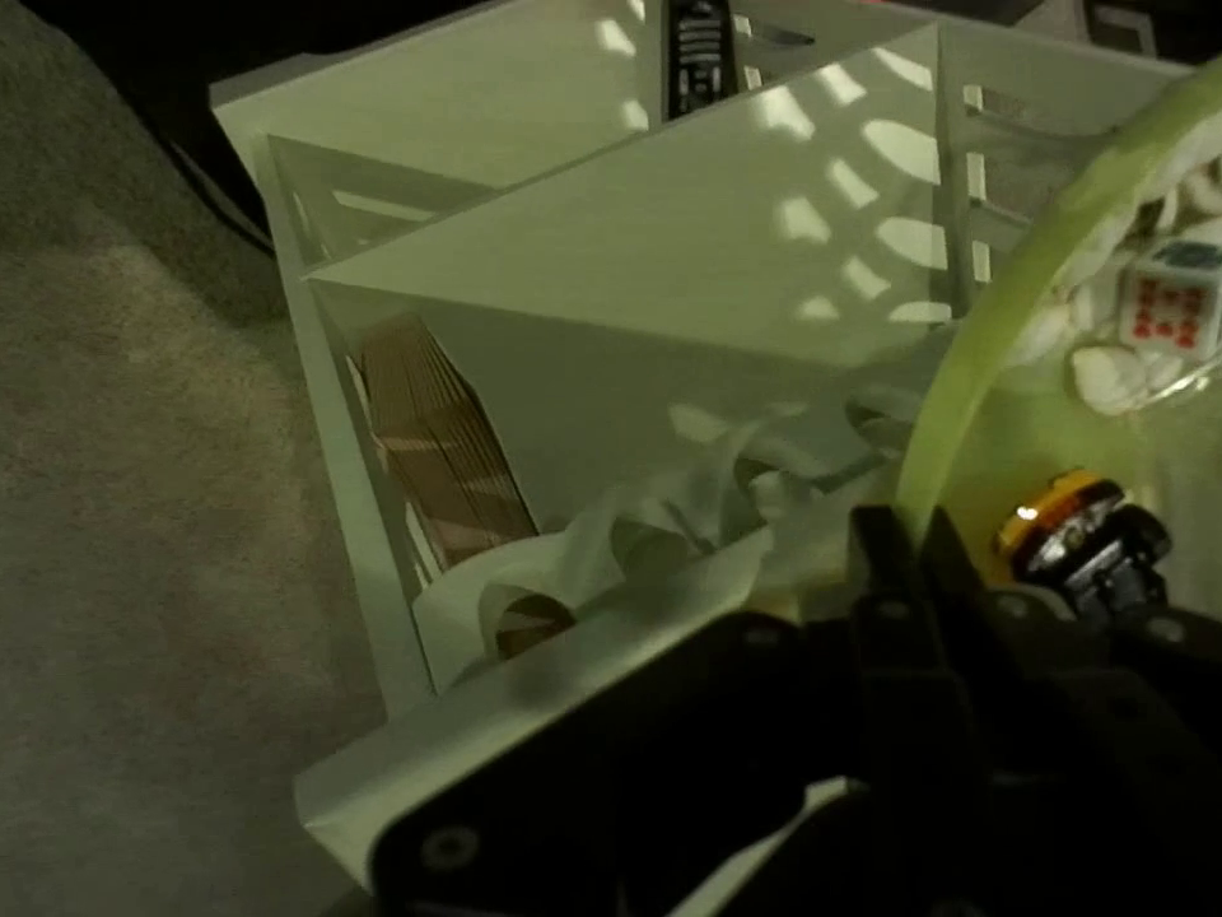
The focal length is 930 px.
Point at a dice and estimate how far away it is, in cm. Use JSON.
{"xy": [1183, 278], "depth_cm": 16.1}
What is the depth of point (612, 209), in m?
0.507
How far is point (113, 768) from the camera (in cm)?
144.4
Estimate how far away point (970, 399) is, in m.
0.154
